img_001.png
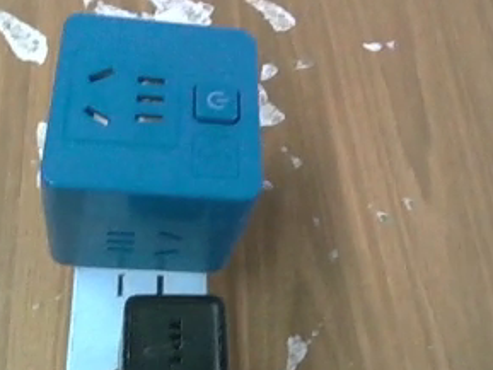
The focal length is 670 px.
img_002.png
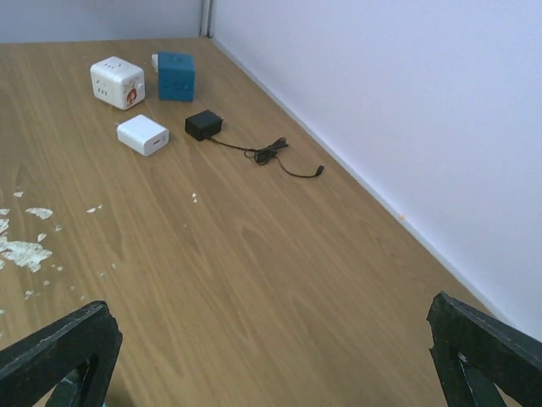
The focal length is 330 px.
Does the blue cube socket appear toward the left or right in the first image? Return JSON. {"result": "left"}
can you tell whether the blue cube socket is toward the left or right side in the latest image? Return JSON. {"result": "left"}
